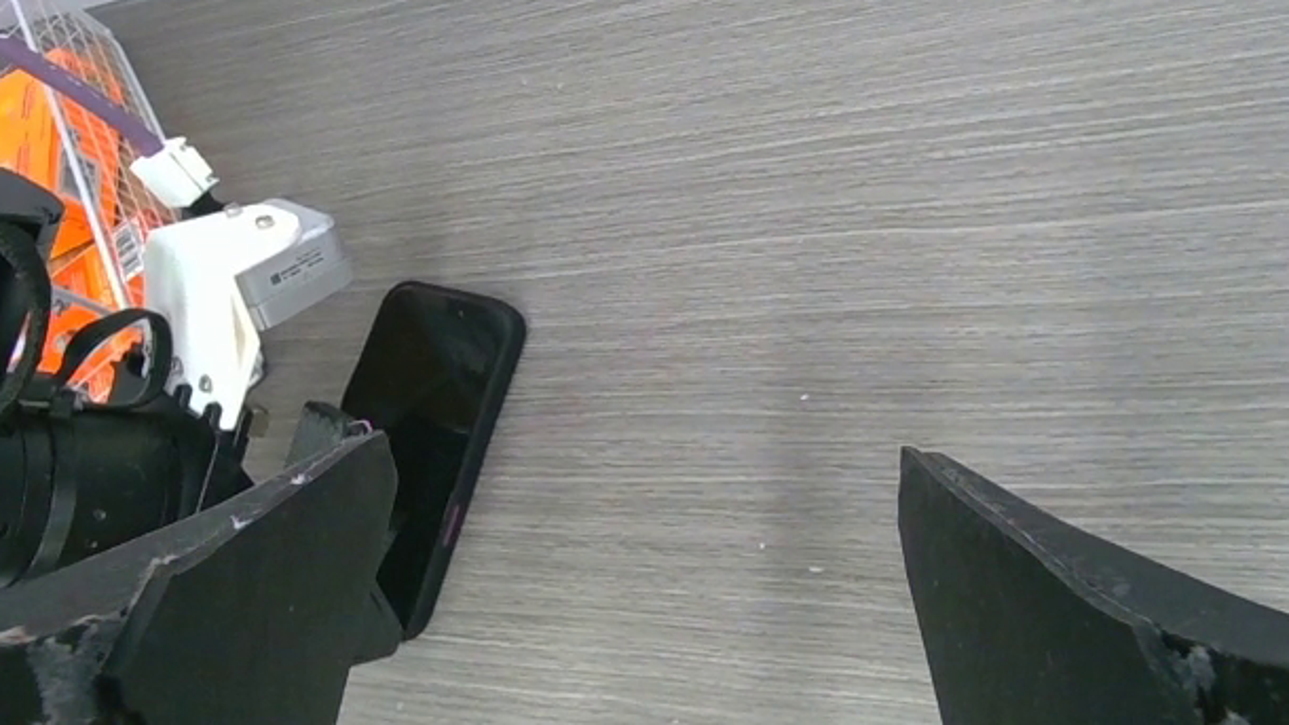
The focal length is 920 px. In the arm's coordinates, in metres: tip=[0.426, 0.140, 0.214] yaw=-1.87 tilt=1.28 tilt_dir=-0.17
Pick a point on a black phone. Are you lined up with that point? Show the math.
Black phone: at (444, 341)
Spot straight below the gripper: (866, 603)
Error right in the image ≈ -0.175 m
Error up in the image ≈ 0.120 m
Image right, in the arm's axes = (cos(yaw), sin(yaw)) = (cos(-1.87), sin(-1.87)) = (-0.295, -0.956)
Image up, in the arm's axes = (-sin(yaw), cos(yaw)) = (0.956, -0.295)
Move = error right × image right + error up × image up = -0.175 × (-0.295, -0.956) + 0.120 × (0.956, -0.295) = (0.166, 0.132) m
Goal = tip + move = (0.426, 0.140) + (0.166, 0.132) = (0.592, 0.272) m
Distance to move = √(0.166² + 0.132²) = 0.212 m
Lined up (within 0.02 m)? 0.212 ≥ 0.02, so no
